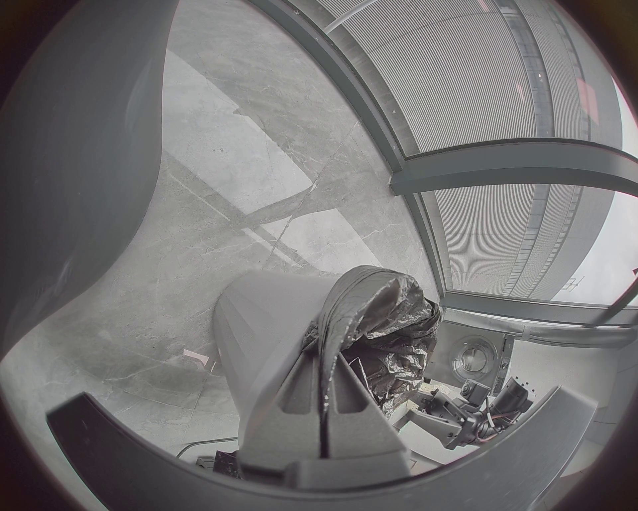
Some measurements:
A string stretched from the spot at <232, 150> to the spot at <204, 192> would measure 9.5 centimeters.
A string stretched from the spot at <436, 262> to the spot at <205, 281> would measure 128.7 centimeters.
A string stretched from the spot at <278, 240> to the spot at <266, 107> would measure 29.9 centimeters.
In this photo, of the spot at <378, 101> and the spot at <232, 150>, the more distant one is the spot at <378, 101>.
